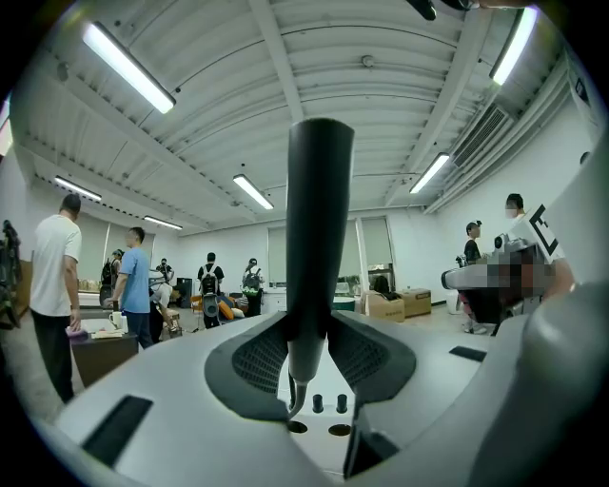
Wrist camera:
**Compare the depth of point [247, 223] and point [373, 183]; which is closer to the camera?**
point [373, 183]

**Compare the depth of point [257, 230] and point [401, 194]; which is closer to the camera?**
point [401, 194]

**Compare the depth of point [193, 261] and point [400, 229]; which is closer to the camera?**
point [400, 229]

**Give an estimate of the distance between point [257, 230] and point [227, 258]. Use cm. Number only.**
125

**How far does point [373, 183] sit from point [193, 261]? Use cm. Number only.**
570

